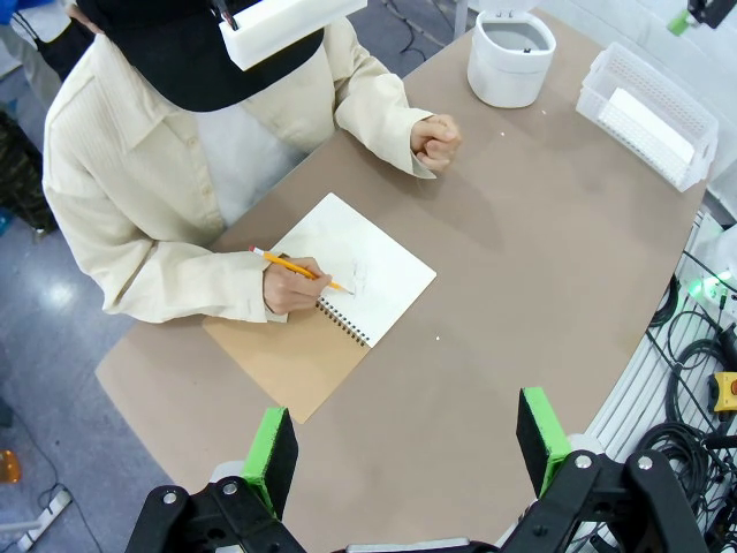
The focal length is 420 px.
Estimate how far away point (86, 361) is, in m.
1.423
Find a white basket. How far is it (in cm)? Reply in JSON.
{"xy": [620, 81], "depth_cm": 69.9}
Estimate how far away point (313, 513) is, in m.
0.485
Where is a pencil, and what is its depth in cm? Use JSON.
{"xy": [267, 256], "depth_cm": 52.6}
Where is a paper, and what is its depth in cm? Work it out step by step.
Location: (385, 277)
Endpoints: (307, 215), (404, 311)
Apparent span = sqrt((404 - 307)**2 + (311 - 215)**2) = 136 px
Actual span ~ 20.5 cm
Distance from the camera = focal length * actual span / apparent span = 420 * 20.5 / 136 = 63.3 cm
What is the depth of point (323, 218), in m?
0.620
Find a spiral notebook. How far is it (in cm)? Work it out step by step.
Location: (297, 360)
Endpoints: (251, 375), (383, 232)
Apparent span = sqrt((383 - 251)**2 + (375 - 232)**2) = 195 px
Actual span ~ 27.8 cm
Distance from the camera = focal length * actual span / apparent span = 420 * 27.8 / 195 = 59.9 cm
